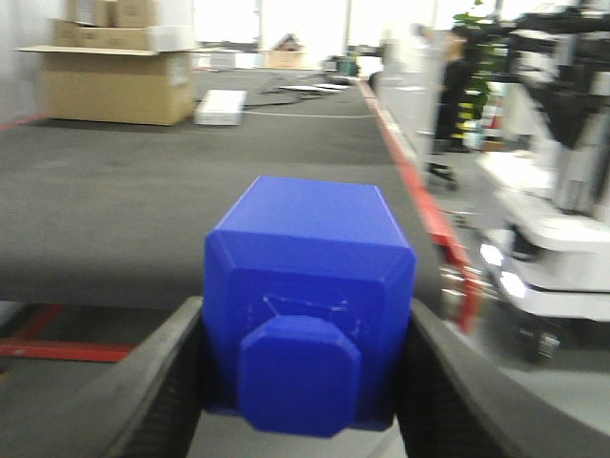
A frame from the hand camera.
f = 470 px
Of the brown cardboard box @ (x=138, y=18) and the bright blue bevelled plastic block @ (x=310, y=260), the more distant from the viewpoint is the brown cardboard box.
The estimated width of the bright blue bevelled plastic block @ (x=310, y=260) is 0.045 m.
The bright blue bevelled plastic block @ (x=310, y=260) and the brown cardboard box @ (x=138, y=18) are 1.717 m apart.
